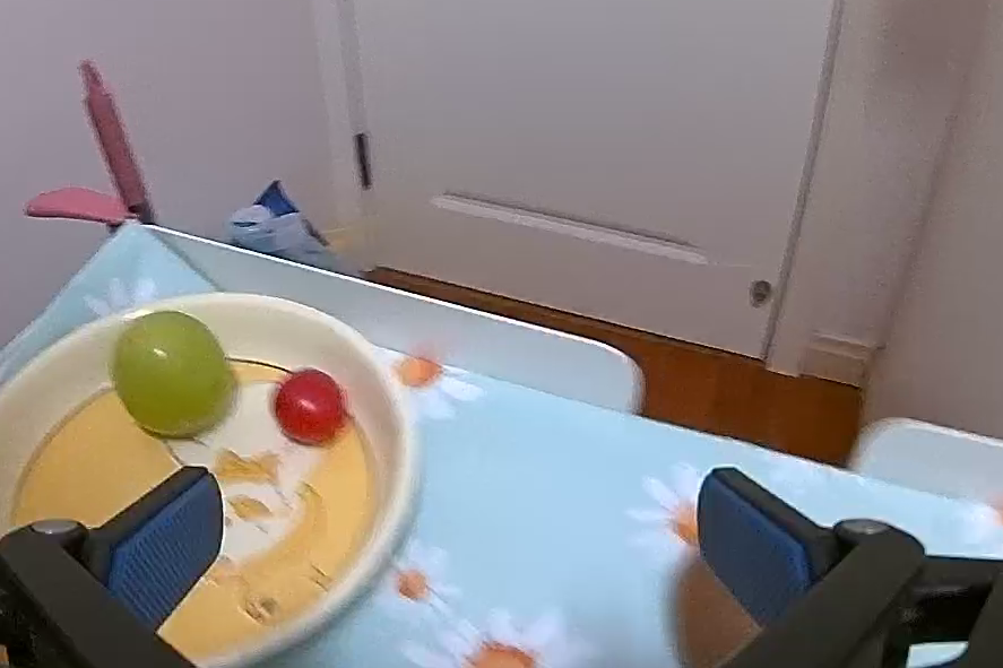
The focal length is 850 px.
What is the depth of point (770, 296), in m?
1.33
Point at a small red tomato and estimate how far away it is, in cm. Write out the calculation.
Position in the image: (310, 404)
Opposite edges: (284, 378), (335, 436)
Size in the image = √((335 - 284)² + (436 - 378)²) = 77 px
Physical size ≈ 3.2 cm
Distance = focal length × physical size / size in the image = 850 × 3.2 / 77 = 35.3 cm
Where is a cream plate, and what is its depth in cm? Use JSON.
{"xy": [382, 488], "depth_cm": 32.8}
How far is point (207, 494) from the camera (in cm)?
12.1
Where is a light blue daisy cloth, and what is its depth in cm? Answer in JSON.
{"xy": [535, 488], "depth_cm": 34.1}
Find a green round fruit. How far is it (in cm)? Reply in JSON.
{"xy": [173, 373], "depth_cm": 33.9}
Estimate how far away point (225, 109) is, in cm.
121.6
